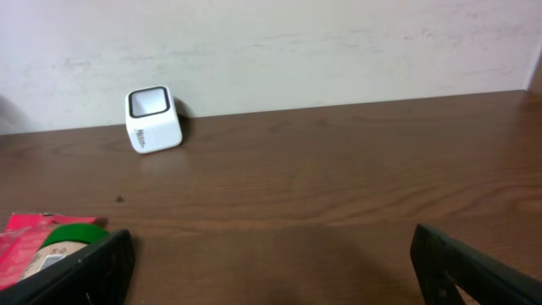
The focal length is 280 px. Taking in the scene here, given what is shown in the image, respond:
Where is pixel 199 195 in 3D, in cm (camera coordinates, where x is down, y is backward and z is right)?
(6.1, -37.9, -9.5)

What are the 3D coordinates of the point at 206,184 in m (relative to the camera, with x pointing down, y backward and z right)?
(0.048, -0.398, -0.090)

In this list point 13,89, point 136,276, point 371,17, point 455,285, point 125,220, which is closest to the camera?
point 455,285

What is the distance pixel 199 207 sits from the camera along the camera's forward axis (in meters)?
0.358

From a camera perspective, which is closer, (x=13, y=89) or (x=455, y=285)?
(x=455, y=285)

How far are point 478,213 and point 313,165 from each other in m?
0.204

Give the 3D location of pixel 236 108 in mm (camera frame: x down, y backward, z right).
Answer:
(-93, -603, -70)

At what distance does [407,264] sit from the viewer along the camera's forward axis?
0.257 meters

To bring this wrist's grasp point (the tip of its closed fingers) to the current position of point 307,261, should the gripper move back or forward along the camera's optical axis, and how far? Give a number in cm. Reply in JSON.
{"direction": "forward", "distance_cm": 17.7}

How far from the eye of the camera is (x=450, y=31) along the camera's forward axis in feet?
1.703

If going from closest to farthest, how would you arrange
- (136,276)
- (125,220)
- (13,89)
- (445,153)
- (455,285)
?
(455,285) < (136,276) < (125,220) < (445,153) < (13,89)

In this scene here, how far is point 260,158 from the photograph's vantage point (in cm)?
44.3

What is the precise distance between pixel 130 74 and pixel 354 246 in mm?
534

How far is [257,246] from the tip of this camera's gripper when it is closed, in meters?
0.210

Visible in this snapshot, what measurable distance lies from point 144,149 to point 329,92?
382 millimetres

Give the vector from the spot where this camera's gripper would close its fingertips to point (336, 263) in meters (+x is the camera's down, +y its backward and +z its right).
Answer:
(0.074, -0.172, 0.066)

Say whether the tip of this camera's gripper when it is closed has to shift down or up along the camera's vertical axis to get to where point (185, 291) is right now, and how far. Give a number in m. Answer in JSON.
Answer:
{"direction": "down", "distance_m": 0.097}

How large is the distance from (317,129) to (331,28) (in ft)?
0.635

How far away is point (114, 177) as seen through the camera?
439 millimetres

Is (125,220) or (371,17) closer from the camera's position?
(125,220)

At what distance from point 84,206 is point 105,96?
0.300m

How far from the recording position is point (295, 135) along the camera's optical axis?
0.499 metres

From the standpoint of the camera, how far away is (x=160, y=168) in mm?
448

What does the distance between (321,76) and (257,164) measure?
10.05 inches

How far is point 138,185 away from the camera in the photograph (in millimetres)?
413

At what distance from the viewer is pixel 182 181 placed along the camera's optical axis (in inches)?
16.17

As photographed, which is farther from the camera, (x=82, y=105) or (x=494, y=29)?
(x=82, y=105)
